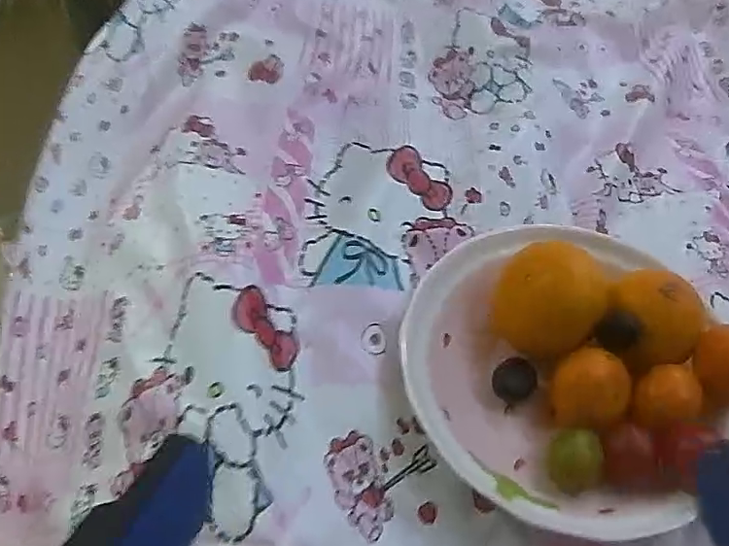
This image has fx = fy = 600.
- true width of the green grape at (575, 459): 3 centimetres
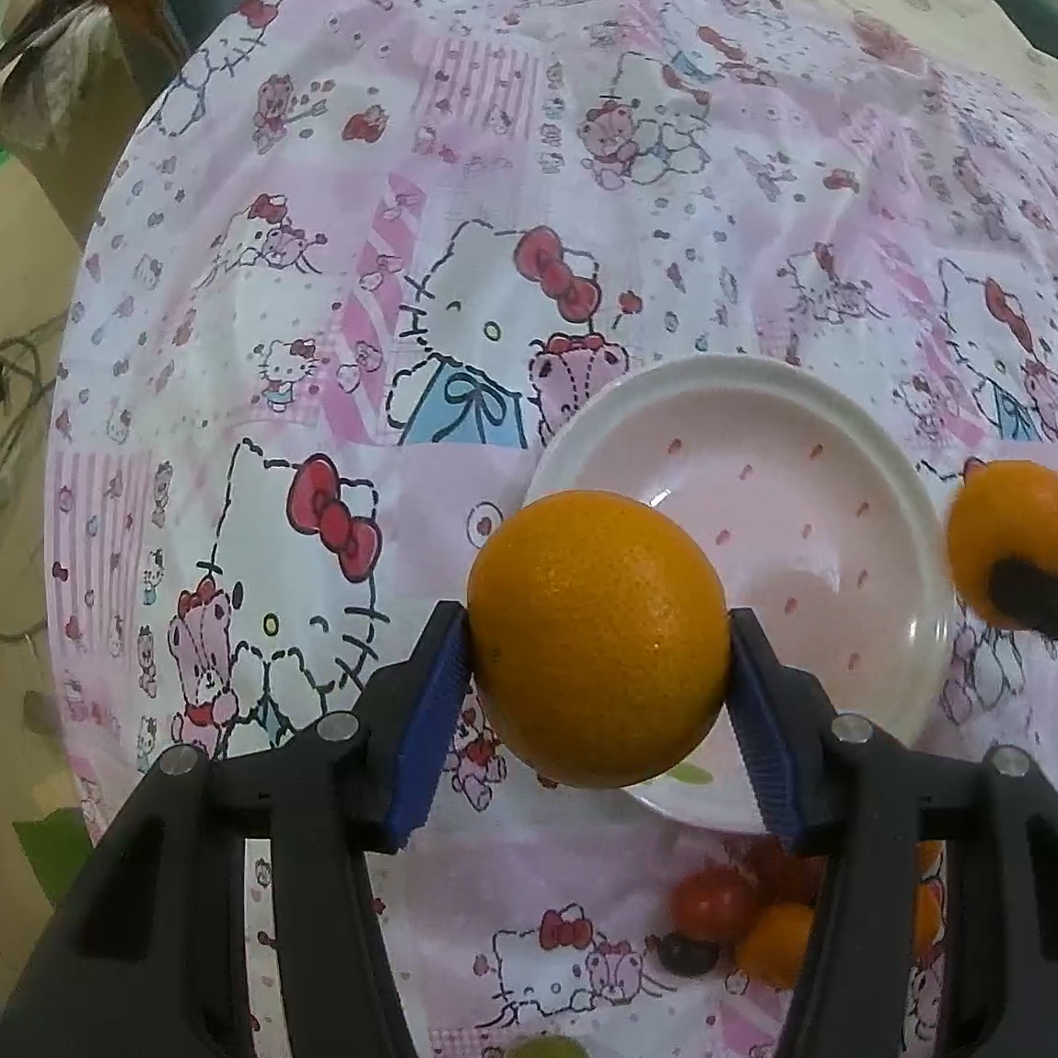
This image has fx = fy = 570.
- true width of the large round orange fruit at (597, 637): 5 centimetres
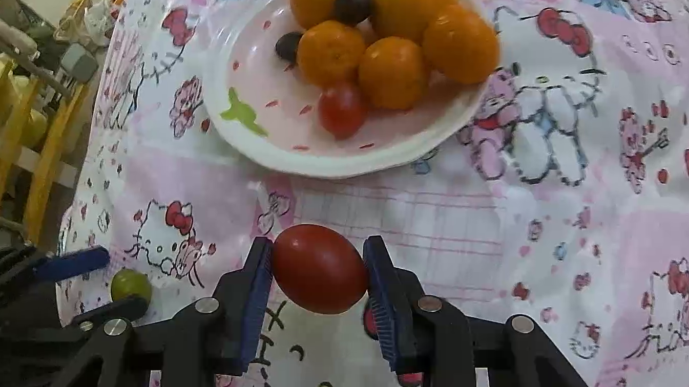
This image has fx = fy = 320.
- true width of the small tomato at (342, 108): 3 centimetres
